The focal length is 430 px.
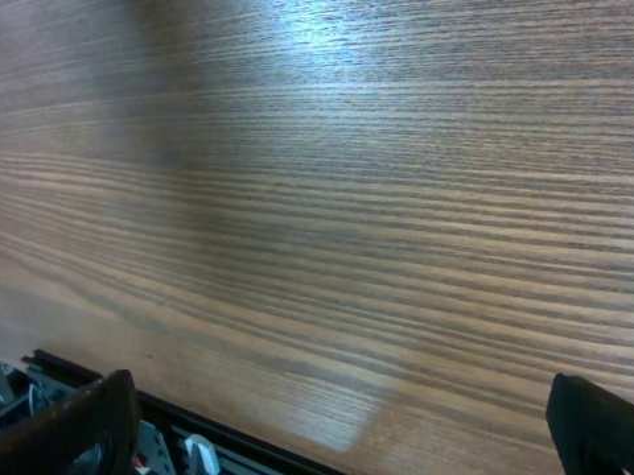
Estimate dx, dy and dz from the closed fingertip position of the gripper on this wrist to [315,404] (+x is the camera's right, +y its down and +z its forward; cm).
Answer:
(-0.9, 8.2, 20.5)

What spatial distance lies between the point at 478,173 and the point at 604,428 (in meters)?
0.125

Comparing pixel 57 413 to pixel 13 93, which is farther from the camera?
pixel 13 93

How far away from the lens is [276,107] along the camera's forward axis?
0.724 ft

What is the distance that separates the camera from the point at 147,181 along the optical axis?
0.980 ft

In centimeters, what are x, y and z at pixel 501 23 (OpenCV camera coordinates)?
(6.9, -8.0, 15.4)

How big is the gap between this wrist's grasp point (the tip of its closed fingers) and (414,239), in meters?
0.125

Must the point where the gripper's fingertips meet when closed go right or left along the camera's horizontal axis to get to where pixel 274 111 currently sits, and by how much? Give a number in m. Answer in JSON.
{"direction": "left", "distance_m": 0.029}

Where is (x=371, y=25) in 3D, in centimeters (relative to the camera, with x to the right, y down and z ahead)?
(2.4, -9.0, 18.0)

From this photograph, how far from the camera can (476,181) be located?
0.595 ft

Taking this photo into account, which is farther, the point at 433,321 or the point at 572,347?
the point at 433,321

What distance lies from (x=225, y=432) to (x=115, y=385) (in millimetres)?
314

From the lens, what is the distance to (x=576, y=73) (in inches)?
5.78

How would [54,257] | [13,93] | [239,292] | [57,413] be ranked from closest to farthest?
[57,413]
[239,292]
[13,93]
[54,257]

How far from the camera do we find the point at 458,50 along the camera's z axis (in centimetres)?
16.5

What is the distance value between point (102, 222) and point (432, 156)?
271 mm

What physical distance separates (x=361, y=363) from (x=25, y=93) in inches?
12.28

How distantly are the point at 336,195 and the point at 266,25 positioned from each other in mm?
88

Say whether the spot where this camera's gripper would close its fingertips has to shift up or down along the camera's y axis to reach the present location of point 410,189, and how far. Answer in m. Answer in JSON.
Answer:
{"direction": "up", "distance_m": 0.057}

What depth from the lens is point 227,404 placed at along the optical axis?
1.175 ft

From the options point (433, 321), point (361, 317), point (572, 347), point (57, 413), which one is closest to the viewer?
point (57, 413)

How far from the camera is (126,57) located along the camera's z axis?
10.36 inches

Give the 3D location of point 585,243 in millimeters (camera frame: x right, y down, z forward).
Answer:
(110, 2, 166)

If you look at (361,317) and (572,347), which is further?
(361,317)

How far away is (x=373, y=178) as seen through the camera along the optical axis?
207 millimetres

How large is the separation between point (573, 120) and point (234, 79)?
0.163 metres

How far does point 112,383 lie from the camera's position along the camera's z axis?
0.089m
